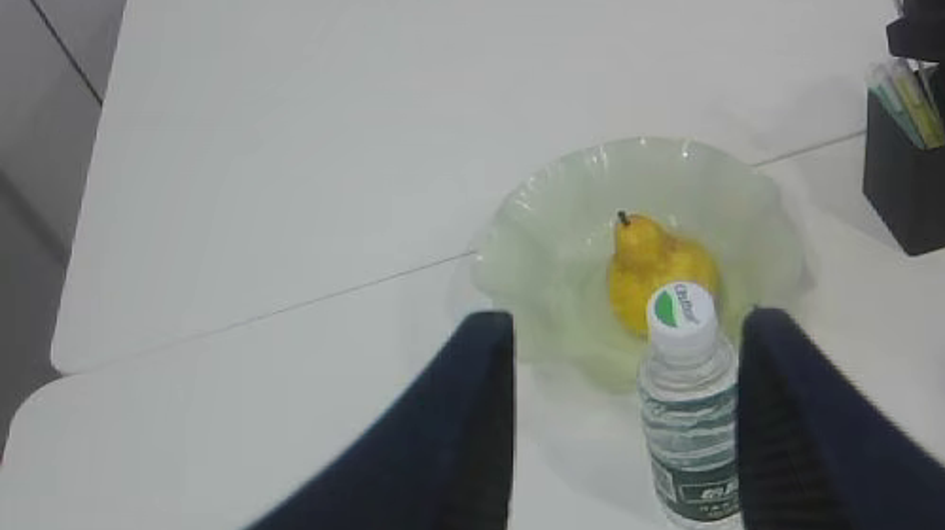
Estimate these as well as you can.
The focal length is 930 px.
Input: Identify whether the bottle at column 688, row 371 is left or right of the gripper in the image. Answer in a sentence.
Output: It's right for the bottle at column 688, row 371.
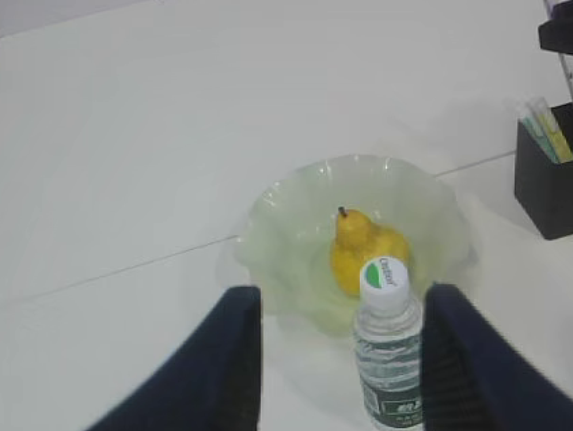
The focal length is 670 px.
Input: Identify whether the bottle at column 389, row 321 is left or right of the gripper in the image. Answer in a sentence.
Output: It's right for the bottle at column 389, row 321.
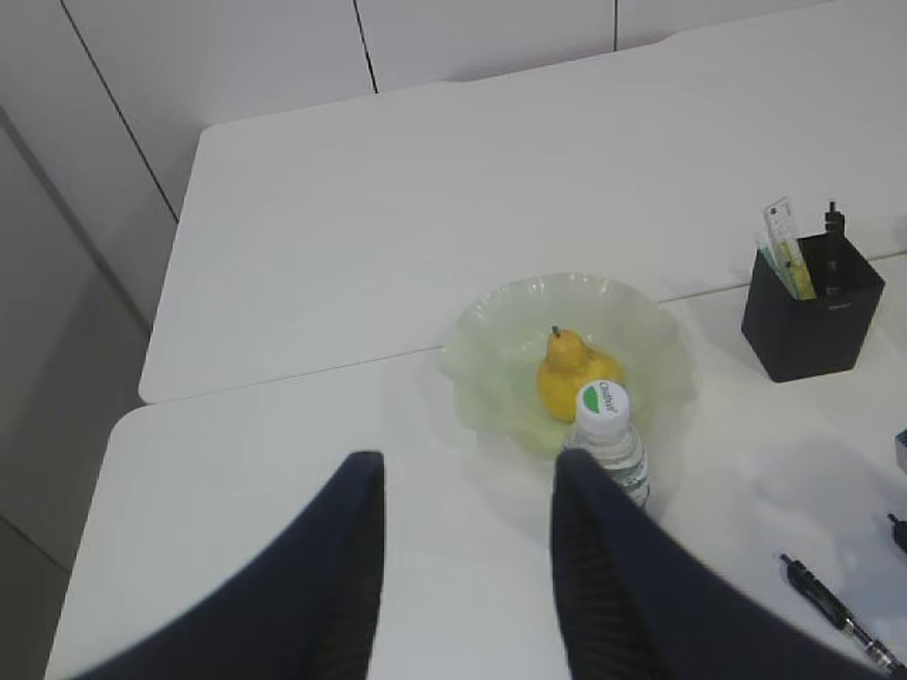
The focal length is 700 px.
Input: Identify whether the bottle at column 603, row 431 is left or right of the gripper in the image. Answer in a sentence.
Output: It's right for the bottle at column 603, row 431.
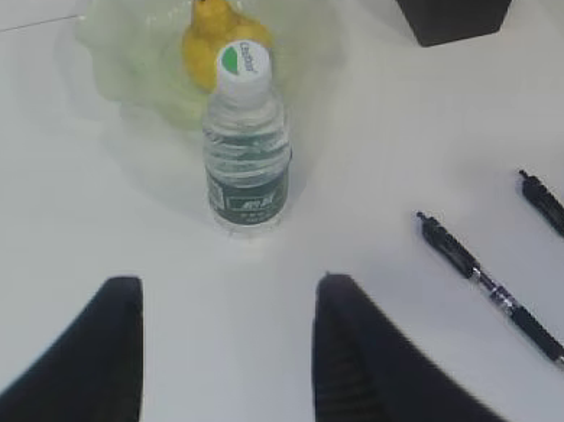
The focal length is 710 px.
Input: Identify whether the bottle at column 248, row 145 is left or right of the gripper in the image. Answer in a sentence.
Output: It's right for the bottle at column 248, row 145.
